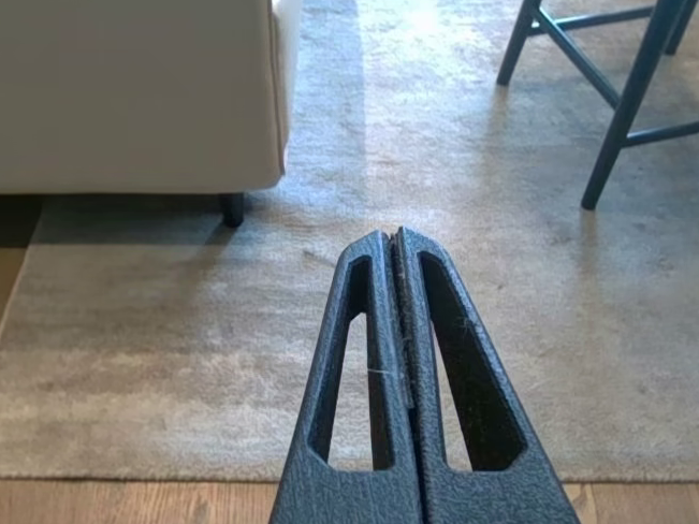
1. What is the true 3D distance from the point at column 215, row 187 to the point at column 75, row 464? Give it in cm. Leave out the unit.
43
2. Depth of the point at column 687, row 489 from the viewer? Give it in cm. Leave out the unit.
90
3. What's the depth of the point at column 105, row 449 in this frame? Give it in cm. Leave out the unit.
91
4. So how much further back is the point at column 343, row 90 than the point at column 145, row 344, then? Give it in cm. Leave out the unit.
39
5. Which has the larger depth value, the point at column 62, row 494 or the point at column 215, row 187?
point at column 215, row 187
6. What's the camera's distance to the point at column 75, row 464? Give it in cm. Leave out the unit.
90
